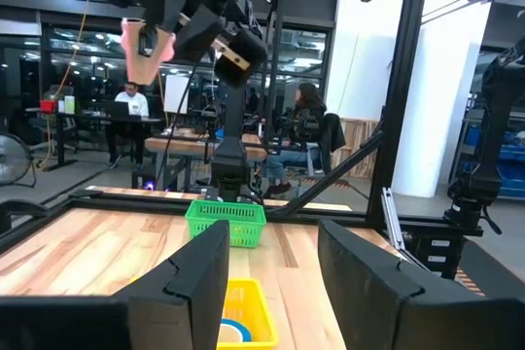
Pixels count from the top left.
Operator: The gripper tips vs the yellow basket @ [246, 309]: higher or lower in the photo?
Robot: higher
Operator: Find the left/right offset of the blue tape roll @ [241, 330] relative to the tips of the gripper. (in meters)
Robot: left 0.017
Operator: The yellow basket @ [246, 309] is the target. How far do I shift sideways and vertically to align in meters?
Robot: left 0.012, down 0.228
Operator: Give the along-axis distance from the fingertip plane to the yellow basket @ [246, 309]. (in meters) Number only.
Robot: 0.211
